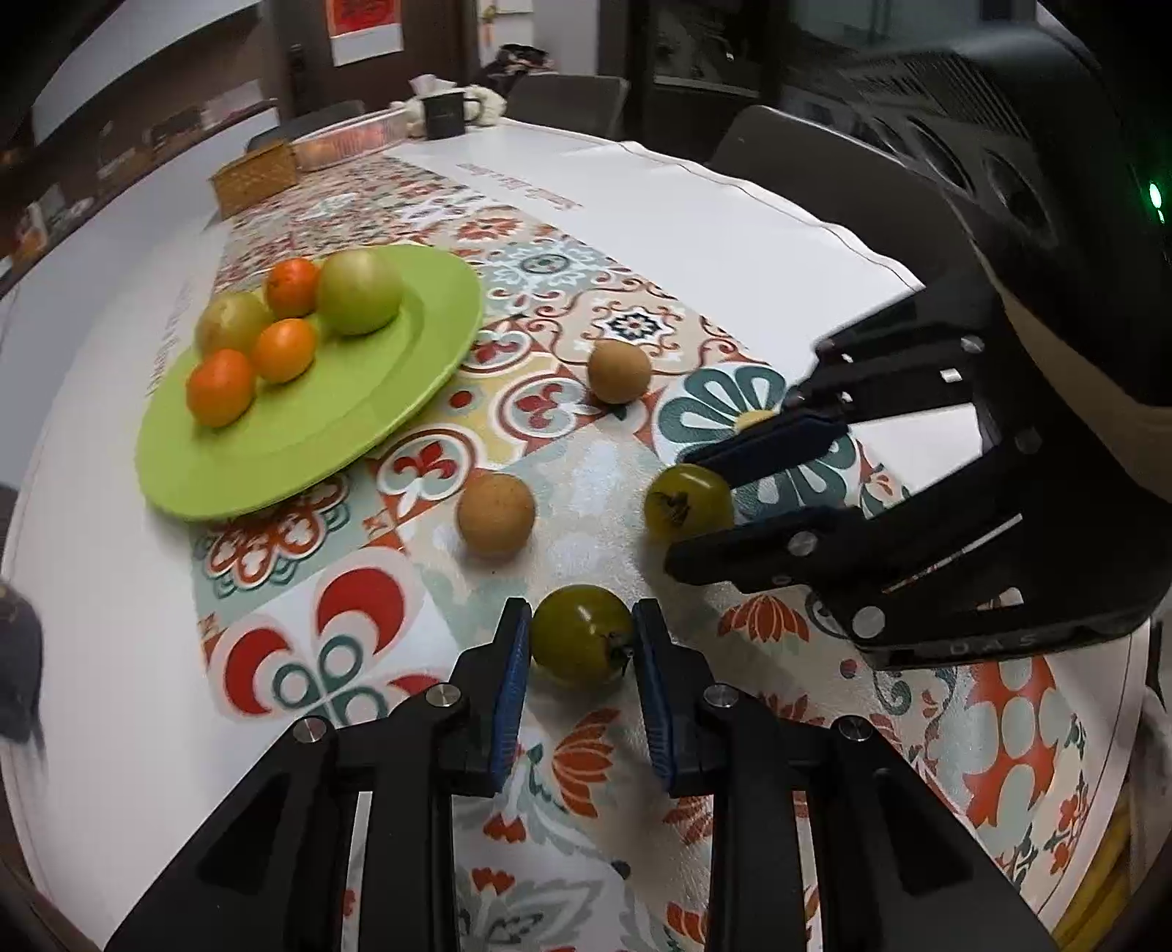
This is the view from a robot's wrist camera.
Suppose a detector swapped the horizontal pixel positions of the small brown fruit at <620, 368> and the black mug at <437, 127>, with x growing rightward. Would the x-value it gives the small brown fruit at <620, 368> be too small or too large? Too small
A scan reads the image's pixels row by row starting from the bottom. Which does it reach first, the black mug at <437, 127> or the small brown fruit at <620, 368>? The small brown fruit
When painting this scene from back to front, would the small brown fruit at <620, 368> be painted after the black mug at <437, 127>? Yes
